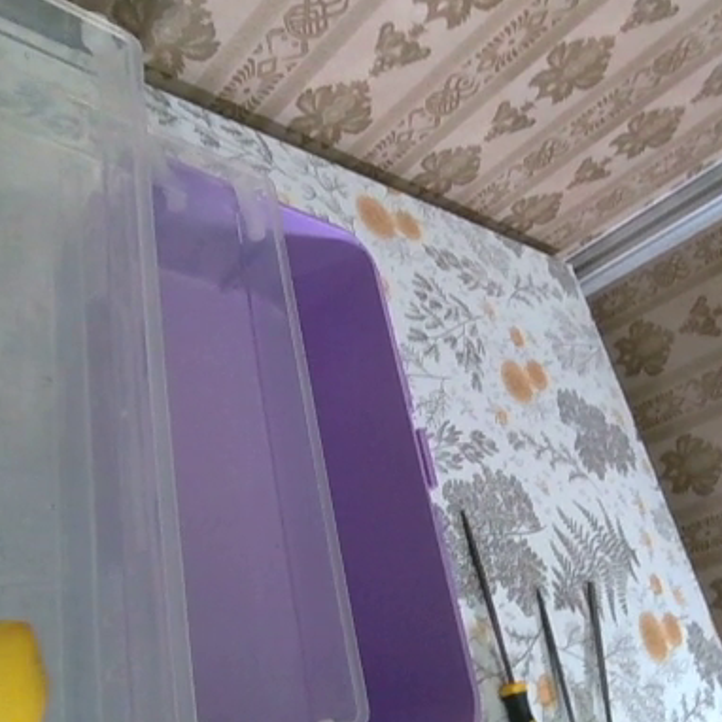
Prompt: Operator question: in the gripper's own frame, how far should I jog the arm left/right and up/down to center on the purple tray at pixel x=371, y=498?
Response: Left: 1.5 cm, down: 14.3 cm.

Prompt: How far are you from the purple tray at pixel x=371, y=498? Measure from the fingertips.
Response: 28.1 cm.

